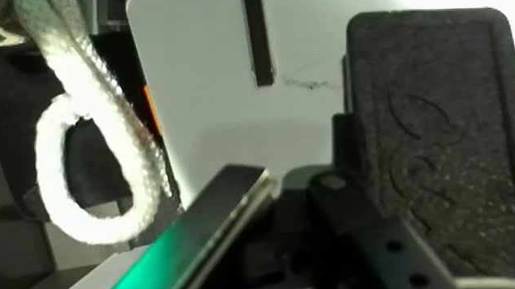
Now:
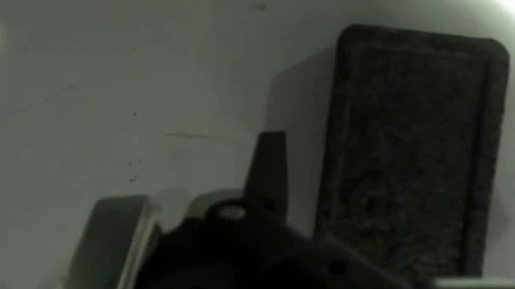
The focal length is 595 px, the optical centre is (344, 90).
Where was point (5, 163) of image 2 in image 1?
hidden
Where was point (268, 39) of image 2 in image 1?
hidden
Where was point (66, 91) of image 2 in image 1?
hidden
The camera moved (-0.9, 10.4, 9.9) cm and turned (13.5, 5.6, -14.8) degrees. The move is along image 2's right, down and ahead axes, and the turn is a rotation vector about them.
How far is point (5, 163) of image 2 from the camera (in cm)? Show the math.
Same point in image 1: hidden, so can't triangulate
Estimated depth ≈ 21.4 cm
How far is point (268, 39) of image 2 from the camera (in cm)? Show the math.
Same point in image 1: hidden, so can't triangulate
Estimated depth ≈ 20.5 cm
